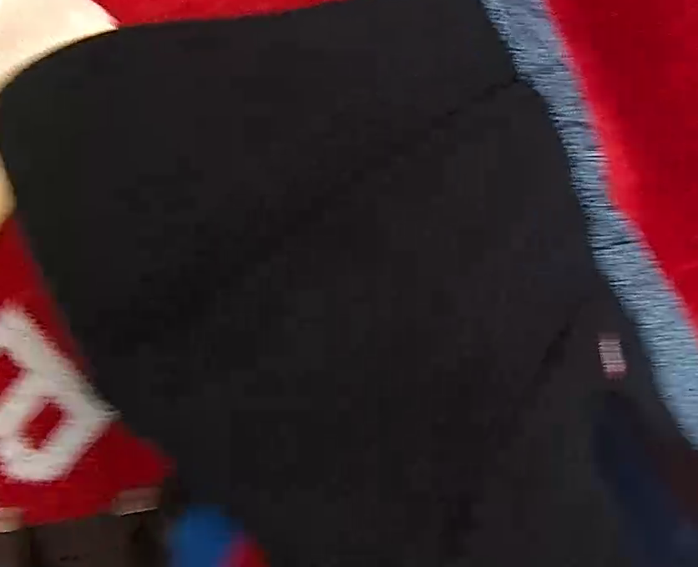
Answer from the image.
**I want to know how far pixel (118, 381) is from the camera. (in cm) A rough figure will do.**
10

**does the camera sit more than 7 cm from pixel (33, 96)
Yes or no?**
yes

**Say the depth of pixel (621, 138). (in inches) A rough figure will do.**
9

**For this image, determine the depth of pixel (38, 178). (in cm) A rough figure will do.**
9

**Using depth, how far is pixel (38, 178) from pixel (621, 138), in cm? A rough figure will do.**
25

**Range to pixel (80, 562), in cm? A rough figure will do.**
7

